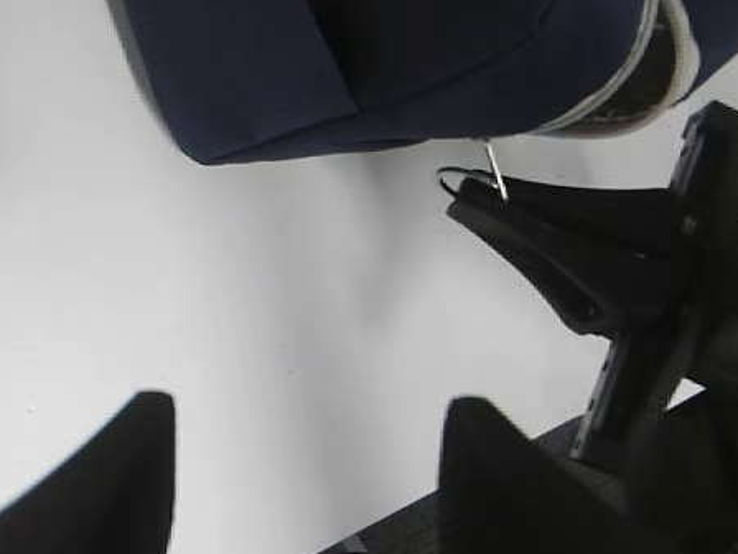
In the wrist camera image, what side-to-side and up-down translation aligns the tool tip with the bag at x=335, y=25?
(1) 1 cm to the right / 5 cm down (2) 1 cm to the right / 5 cm up
Answer:
2
Question for the scene: gripper goes 20 cm ahead in its facing direction — is the bag at x=335, y=25 still beyond it?
(1) No (2) Yes
Answer:
1
